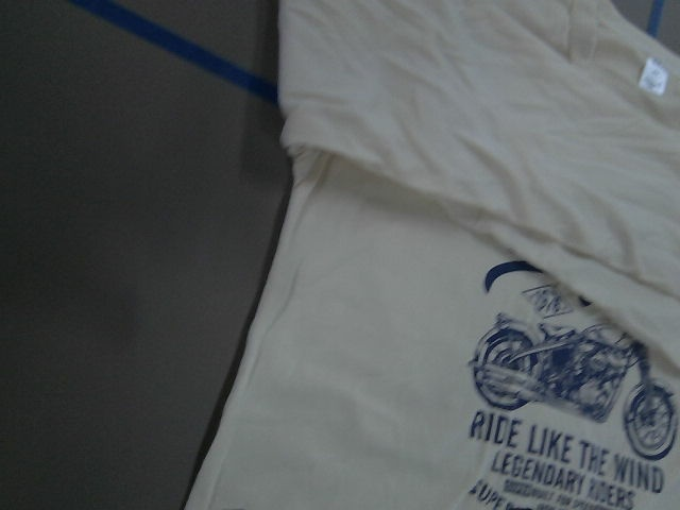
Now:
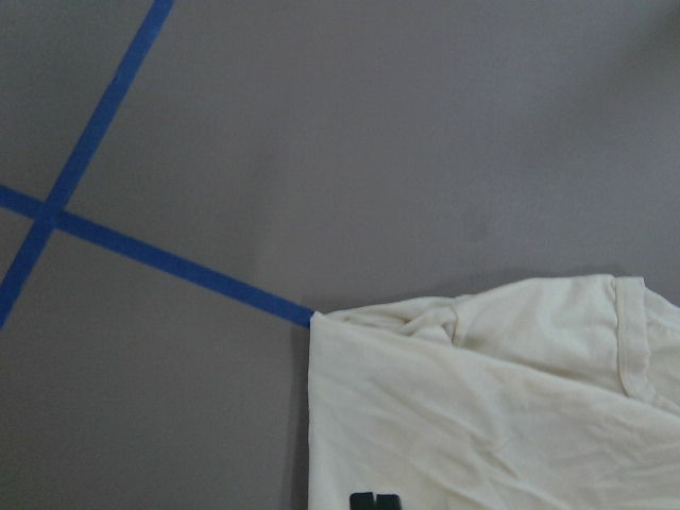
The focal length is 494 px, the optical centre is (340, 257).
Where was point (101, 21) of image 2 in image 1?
out of view
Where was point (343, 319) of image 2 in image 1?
out of view
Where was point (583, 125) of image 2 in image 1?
out of view
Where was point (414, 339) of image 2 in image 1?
out of view
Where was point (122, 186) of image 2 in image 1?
out of view
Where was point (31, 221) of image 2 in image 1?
out of view
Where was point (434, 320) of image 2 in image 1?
out of view
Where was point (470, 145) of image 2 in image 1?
out of view
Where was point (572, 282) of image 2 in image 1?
out of view
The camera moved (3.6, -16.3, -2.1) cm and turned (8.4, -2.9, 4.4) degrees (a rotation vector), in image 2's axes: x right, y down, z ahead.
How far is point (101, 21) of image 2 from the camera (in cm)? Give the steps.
Same point in image 1: out of view, so can't triangulate
Depth by eye ≈ 27.3 cm
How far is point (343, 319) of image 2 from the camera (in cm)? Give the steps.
Same point in image 1: out of view, so can't triangulate
Depth by eye ≈ 27.2 cm
